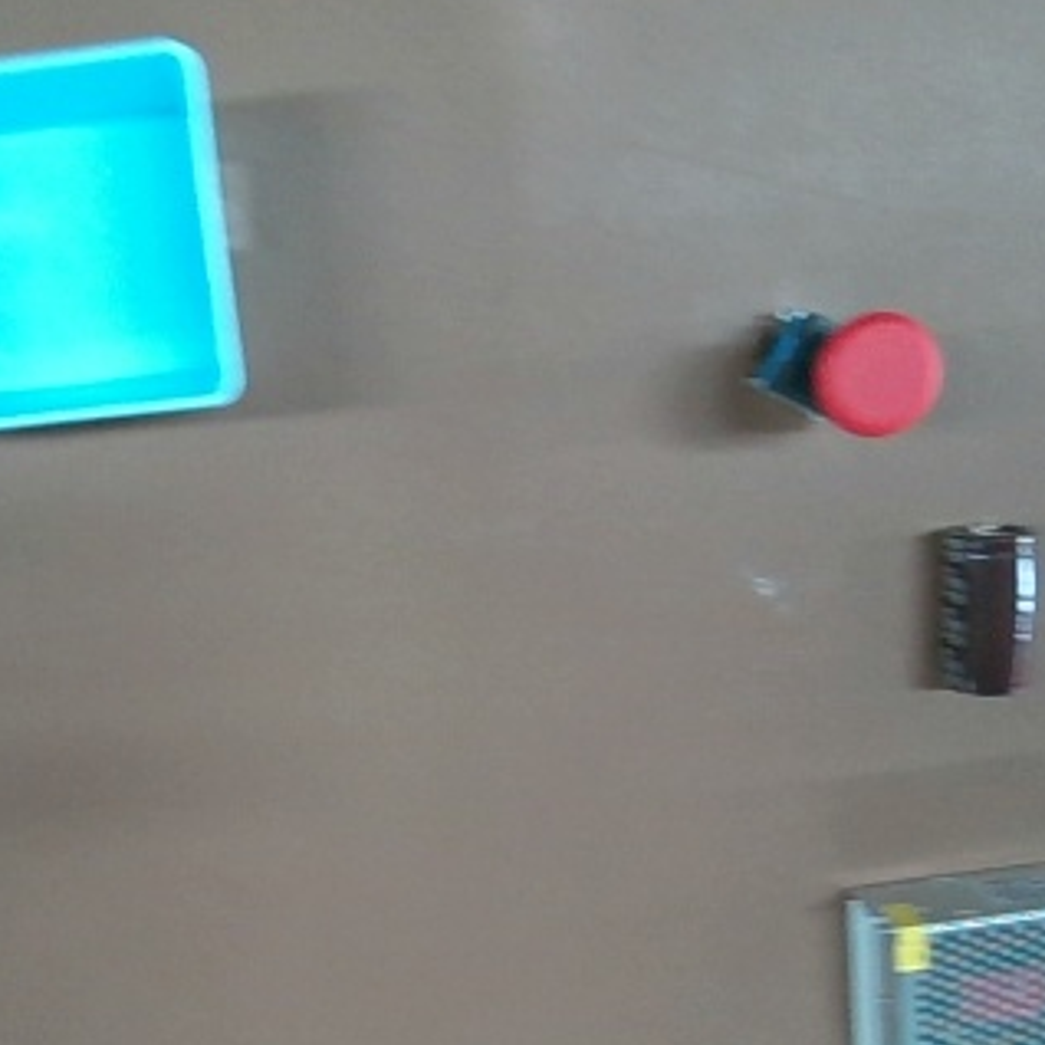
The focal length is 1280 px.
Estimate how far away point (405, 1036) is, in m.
0.536
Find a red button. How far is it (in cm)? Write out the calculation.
Pixel: (882, 363)
Opposite edges: (813, 374), (941, 374)
Size in the image = 941 − 813 = 128 px
Real size ≈ 4.0 cm
Depth = focal length × real size ÷ size in the image = 1280 × 4.0 ÷ 128 = 40.0 cm
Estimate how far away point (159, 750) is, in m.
0.505
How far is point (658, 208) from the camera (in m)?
0.454
